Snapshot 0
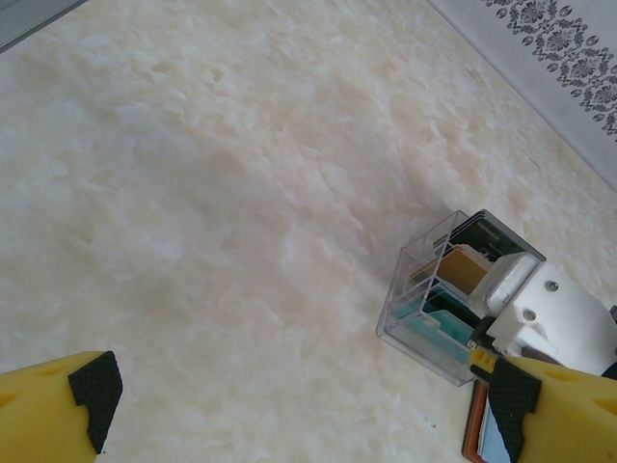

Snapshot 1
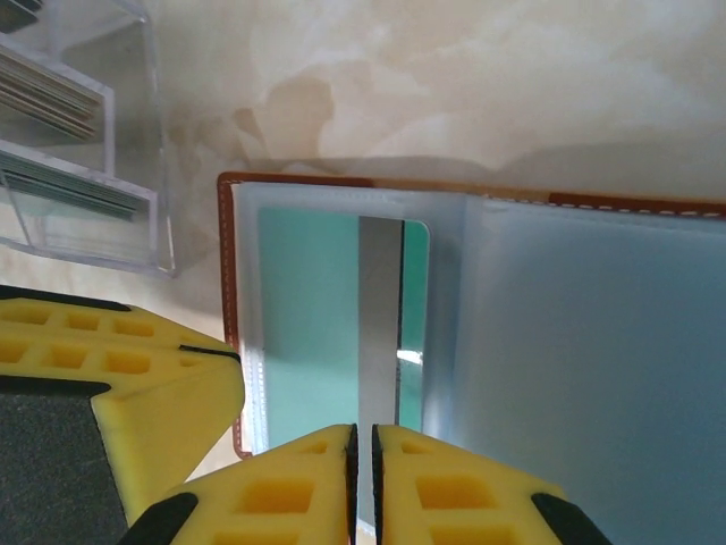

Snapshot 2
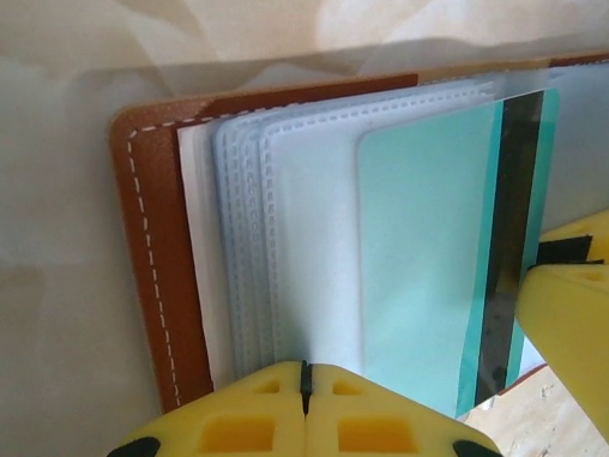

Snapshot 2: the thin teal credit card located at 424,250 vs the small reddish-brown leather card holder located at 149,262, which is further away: the thin teal credit card
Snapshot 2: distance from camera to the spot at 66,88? approximately 6.5 cm
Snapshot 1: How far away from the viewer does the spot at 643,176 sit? approximately 8.2 cm
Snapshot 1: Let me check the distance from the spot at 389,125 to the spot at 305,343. approximately 6.0 cm
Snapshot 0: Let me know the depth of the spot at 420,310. approximately 30.3 cm
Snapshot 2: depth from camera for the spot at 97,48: approximately 6.6 cm
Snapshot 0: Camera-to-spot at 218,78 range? approximately 33.4 cm
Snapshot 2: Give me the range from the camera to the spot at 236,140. approximately 7.2 cm
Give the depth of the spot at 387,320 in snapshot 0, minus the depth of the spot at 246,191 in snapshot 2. 25.7 cm
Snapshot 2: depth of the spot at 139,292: approximately 7.8 cm
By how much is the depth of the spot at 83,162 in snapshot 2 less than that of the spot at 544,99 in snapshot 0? 54.8 cm
